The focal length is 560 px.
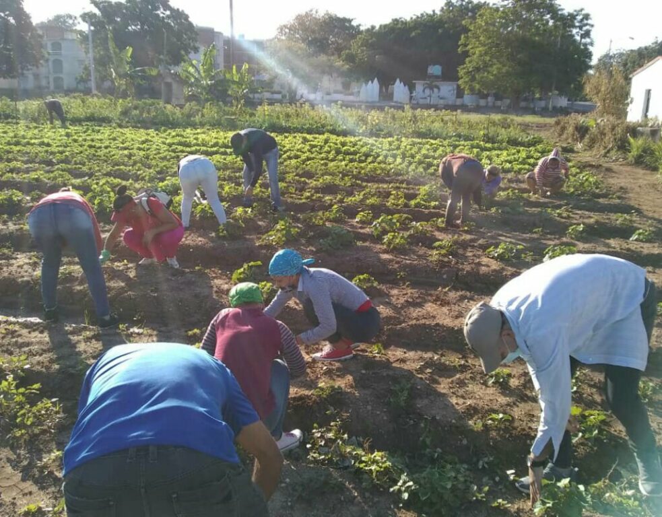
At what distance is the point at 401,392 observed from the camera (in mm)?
4176

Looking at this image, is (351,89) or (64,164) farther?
(351,89)

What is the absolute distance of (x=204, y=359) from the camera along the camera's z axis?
83.6 inches

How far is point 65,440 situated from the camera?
373 centimetres

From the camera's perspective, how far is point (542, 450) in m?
2.68

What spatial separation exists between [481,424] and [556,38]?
40.6 metres

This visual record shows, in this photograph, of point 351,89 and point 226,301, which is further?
point 351,89

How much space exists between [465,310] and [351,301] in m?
1.91

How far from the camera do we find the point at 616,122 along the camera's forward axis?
17750mm

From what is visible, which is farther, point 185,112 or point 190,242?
point 185,112

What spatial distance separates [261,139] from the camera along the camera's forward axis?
8500mm

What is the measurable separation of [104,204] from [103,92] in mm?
48627

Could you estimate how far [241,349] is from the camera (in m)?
3.01

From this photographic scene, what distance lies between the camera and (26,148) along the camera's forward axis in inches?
563

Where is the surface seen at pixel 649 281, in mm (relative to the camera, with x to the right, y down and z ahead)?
(1706, 124, 2973)

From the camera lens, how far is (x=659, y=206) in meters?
10.7

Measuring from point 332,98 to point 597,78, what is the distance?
1161 inches

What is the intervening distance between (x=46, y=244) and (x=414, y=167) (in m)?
9.46

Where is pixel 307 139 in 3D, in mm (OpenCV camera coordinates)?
(-756, -3815, 17812)

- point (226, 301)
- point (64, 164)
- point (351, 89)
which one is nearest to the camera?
point (226, 301)

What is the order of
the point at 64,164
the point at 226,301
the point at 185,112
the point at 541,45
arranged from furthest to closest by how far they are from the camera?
the point at 541,45, the point at 185,112, the point at 64,164, the point at 226,301

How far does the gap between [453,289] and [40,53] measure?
57.3m

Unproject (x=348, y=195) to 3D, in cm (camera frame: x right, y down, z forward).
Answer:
(33, -120, 1059)
